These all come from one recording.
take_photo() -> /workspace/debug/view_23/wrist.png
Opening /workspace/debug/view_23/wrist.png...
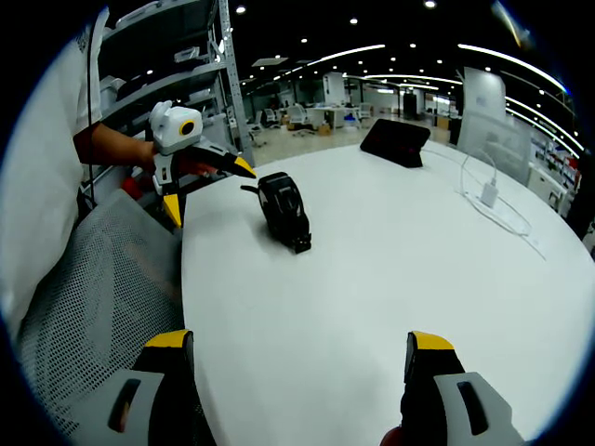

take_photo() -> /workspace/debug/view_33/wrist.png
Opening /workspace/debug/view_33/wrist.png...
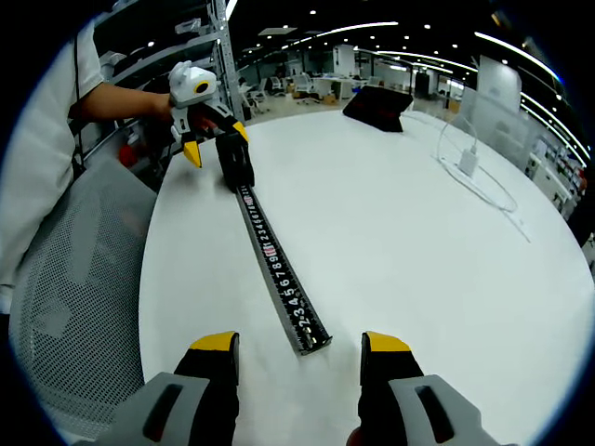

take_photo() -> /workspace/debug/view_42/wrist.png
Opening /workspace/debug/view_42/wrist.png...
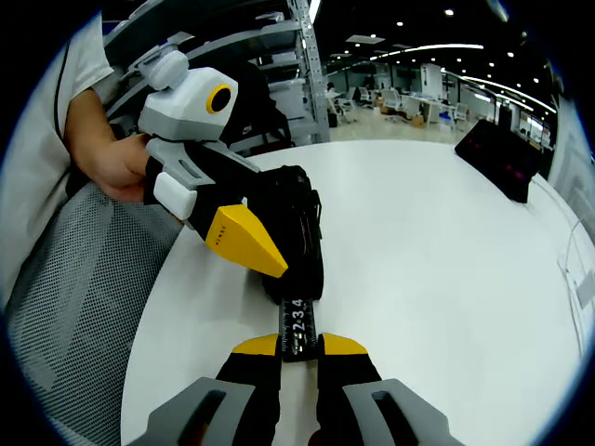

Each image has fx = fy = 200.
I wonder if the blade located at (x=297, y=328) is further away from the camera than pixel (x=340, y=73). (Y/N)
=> N
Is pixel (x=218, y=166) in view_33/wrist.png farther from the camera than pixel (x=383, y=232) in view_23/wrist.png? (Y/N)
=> Y
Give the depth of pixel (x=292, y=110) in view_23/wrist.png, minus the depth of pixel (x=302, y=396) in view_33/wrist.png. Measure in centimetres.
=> 434.9cm
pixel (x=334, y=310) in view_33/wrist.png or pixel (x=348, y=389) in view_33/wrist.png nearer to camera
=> Pixel (x=348, y=389) in view_33/wrist.png
